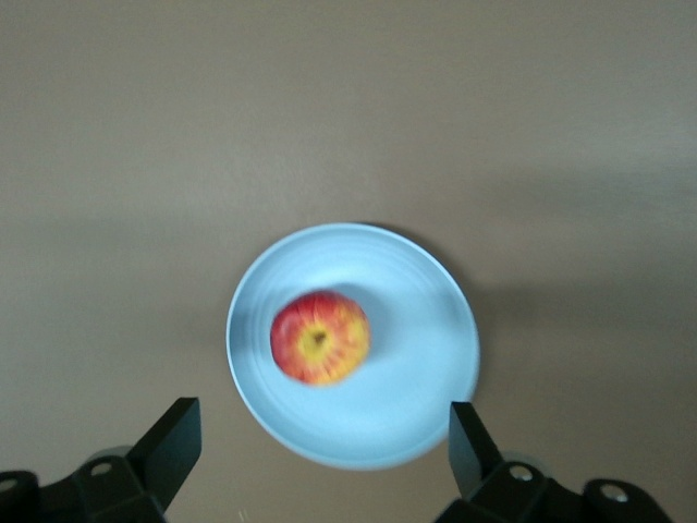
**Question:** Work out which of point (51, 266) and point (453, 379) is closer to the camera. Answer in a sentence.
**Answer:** Point (453, 379) is closer to the camera.

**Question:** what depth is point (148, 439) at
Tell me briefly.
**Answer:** Somewhere near 12.1 cm.

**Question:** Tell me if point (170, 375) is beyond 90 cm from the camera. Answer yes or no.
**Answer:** No

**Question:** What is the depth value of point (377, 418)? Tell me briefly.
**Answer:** Maybe 35.2 cm.

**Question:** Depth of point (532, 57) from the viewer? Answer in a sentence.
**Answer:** Point (532, 57) sits about 29.8 cm away.

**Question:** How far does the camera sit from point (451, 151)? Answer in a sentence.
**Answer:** It's roughly 31.7 cm from the lens.

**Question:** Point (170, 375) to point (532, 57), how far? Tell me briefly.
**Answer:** About 39.8 cm, straight-line.

